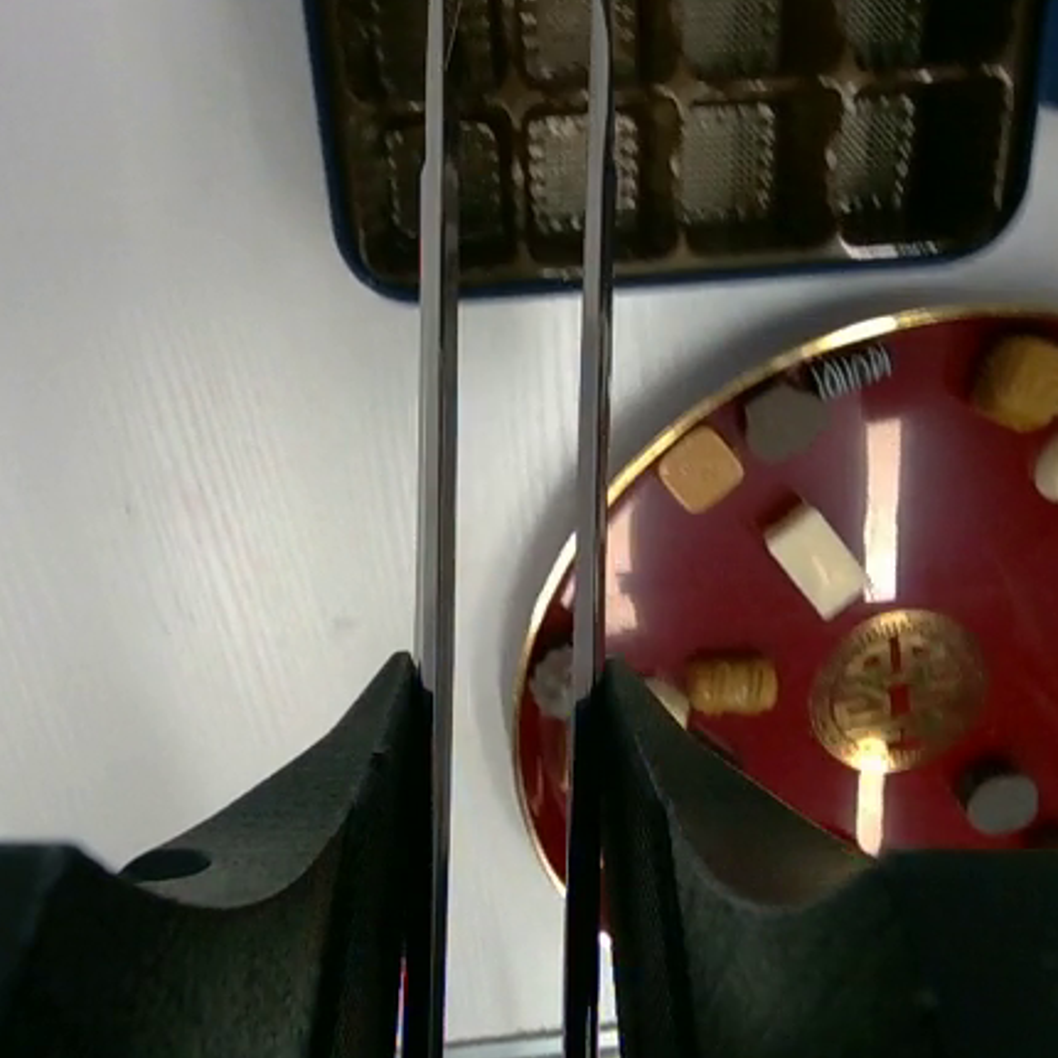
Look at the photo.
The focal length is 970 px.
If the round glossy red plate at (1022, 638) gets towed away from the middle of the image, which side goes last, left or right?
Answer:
left
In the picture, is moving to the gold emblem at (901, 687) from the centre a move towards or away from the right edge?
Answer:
towards
